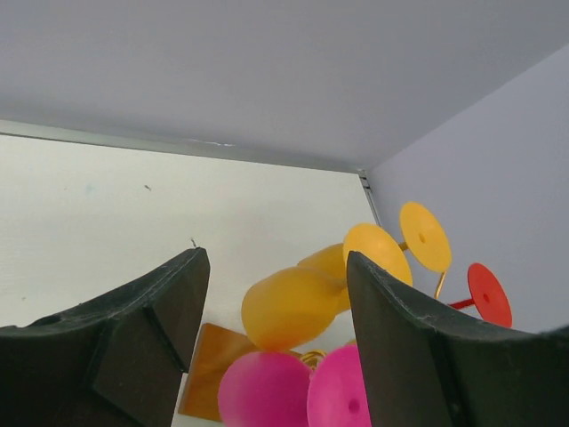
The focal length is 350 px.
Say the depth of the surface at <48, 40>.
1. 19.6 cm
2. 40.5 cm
2.
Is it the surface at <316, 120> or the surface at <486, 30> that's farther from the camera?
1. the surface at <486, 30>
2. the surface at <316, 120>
2.
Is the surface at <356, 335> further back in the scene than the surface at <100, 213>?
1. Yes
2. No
2.
